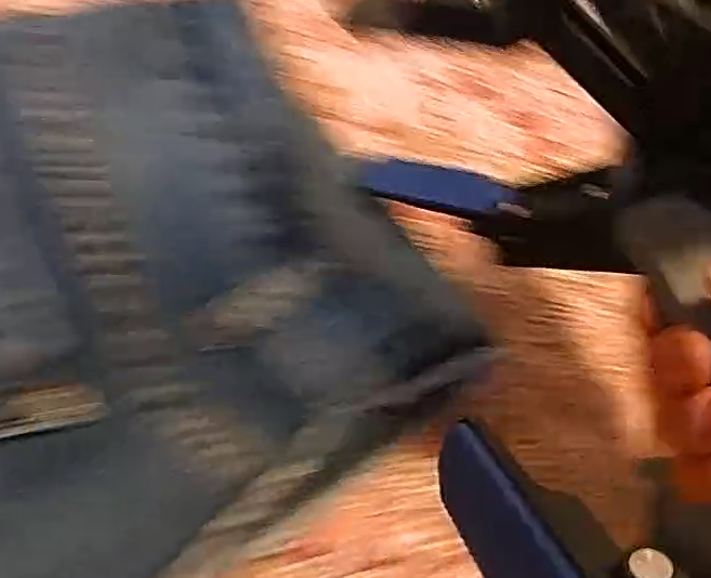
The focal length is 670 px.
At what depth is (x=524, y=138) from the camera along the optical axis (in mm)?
452

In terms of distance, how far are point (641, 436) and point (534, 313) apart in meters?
0.084

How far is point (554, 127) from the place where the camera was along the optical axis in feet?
1.590

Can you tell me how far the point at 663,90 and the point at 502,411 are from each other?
5.66 inches

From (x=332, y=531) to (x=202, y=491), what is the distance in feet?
0.145

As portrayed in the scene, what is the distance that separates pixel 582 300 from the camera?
13.47 inches

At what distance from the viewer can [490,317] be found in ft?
0.979

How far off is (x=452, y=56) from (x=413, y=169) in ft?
0.869

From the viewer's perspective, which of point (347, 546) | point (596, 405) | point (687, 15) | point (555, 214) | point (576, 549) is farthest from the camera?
point (596, 405)

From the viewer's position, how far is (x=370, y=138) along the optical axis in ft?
1.193

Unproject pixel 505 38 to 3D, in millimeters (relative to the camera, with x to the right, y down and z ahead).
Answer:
(45, -67, 174)

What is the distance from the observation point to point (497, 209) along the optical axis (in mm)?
255

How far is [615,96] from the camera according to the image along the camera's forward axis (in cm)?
18.2

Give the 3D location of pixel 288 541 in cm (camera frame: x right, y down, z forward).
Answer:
(-1.7, 7.7, 19.2)

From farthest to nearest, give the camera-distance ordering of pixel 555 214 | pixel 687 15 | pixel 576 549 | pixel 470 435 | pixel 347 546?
1. pixel 555 214
2. pixel 347 546
3. pixel 687 15
4. pixel 470 435
5. pixel 576 549

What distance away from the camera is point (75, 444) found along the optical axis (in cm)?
17.2

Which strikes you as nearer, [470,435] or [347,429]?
[470,435]

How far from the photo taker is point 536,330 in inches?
12.15

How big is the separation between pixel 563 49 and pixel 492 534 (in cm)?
13.1

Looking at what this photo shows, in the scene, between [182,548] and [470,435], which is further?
[182,548]

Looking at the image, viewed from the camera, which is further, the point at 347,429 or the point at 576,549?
the point at 347,429

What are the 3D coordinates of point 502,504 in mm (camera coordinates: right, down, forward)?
(24, 33, 99)

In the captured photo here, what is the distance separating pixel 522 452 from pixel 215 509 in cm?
13.1
